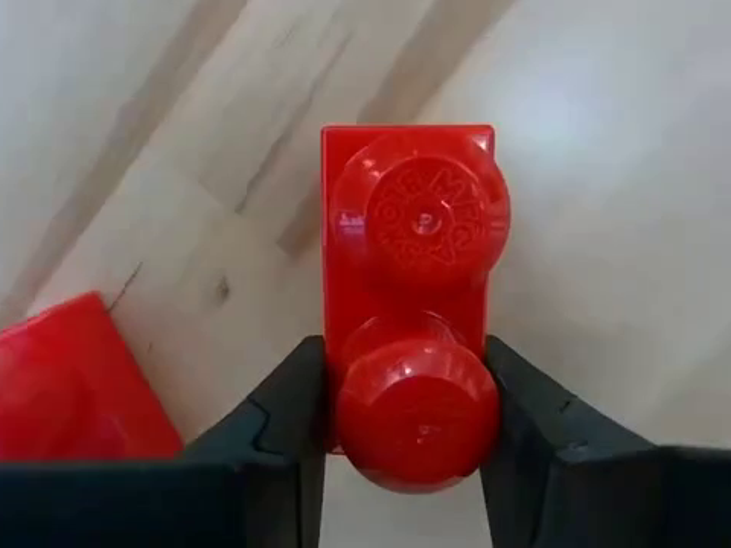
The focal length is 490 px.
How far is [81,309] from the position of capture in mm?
105

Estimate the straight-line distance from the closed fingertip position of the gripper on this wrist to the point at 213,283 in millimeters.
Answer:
44

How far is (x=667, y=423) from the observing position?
120mm

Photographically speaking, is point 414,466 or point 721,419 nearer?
point 414,466

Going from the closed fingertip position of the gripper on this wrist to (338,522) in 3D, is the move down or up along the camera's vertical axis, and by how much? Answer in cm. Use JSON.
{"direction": "down", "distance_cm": 4.3}

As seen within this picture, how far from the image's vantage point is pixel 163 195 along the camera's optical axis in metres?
0.11

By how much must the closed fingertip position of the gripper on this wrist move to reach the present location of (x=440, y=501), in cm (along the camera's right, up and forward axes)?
(1.3, -3.7, 1.3)

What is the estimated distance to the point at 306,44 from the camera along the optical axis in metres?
0.10

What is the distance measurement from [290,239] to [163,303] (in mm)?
33

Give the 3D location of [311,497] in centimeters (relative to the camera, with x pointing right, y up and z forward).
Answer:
(-1.0, -3.9, 8.6)

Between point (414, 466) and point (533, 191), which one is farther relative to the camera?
point (533, 191)

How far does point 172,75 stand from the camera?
0.10 metres

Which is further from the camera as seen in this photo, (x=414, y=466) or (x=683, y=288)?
(x=683, y=288)

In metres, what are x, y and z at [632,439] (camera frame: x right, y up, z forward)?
(0.035, -0.022, 0.066)

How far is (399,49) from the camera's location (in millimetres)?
104

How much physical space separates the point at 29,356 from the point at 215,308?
38mm

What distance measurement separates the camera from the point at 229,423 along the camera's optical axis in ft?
0.22

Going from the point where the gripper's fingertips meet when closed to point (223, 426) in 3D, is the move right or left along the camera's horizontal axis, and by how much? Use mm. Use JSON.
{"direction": "left", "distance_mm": 26}

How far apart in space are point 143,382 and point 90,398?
0.68 inches

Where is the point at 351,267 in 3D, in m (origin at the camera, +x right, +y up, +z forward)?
(-0.003, 0.001, 0.085)

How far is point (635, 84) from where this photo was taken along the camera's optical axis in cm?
10.6

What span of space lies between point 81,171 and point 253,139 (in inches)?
1.54

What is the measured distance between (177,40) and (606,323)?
11.4cm

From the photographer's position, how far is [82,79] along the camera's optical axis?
0.10 metres

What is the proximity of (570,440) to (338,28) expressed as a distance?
0.09 metres
